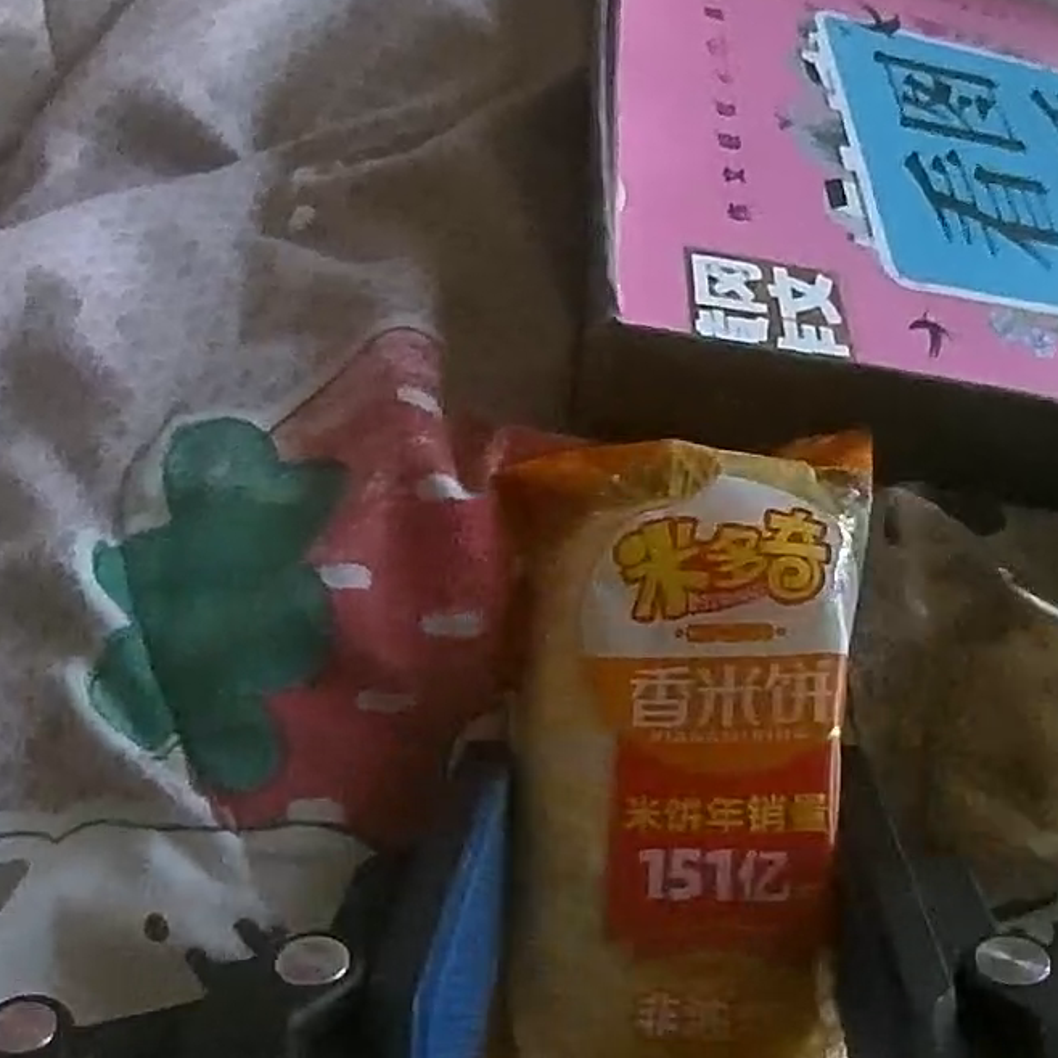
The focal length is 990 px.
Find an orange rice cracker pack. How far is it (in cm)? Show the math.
Pixel: (679, 832)
Edges: (511, 791), (838, 818)
Span in pixels = √((838 - 511)² + (818 - 791)²) = 328 px
Physical span ≈ 3.7 cm
Distance from the camera = focal length · physical span / span in pixels = 990 · 3.7 / 328 = 11.2 cm
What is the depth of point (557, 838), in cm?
10.6
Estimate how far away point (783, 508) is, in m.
0.119
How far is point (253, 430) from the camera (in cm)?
14.1
